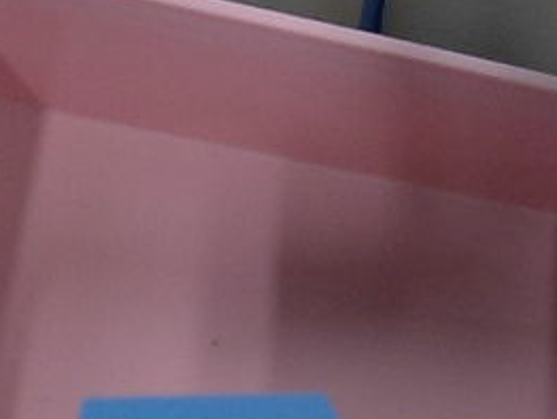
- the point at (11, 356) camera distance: 30 cm
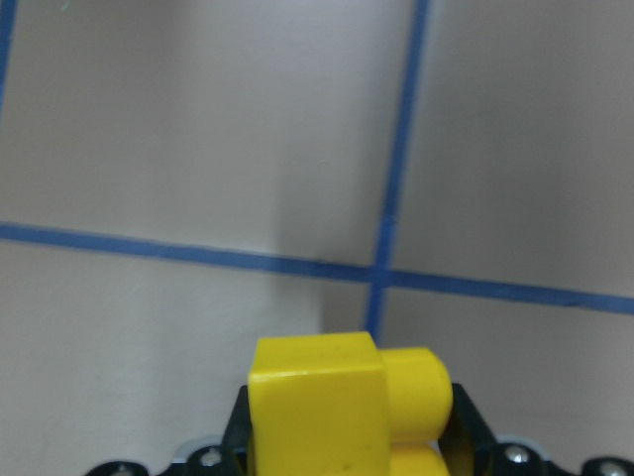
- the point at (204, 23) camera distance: 26 cm
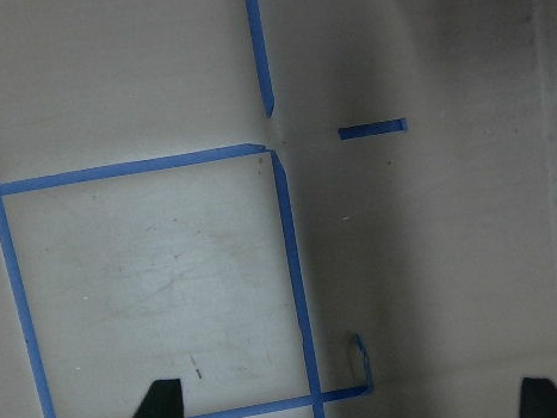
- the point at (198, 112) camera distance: 47 cm
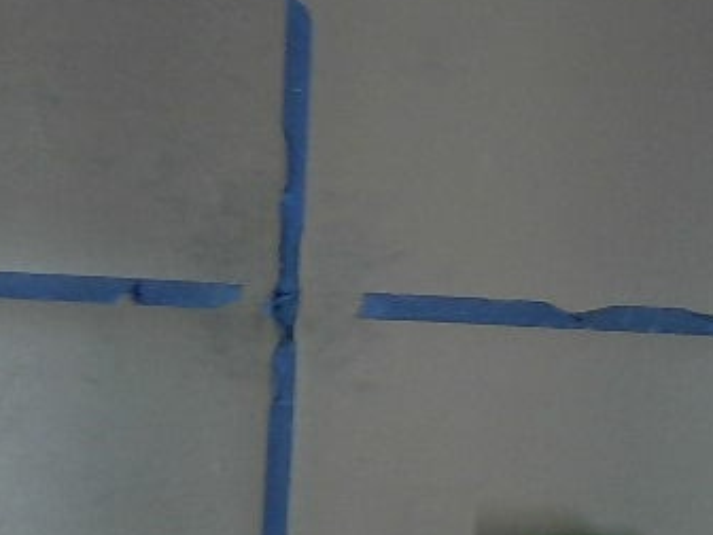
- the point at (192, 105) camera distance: 38 cm
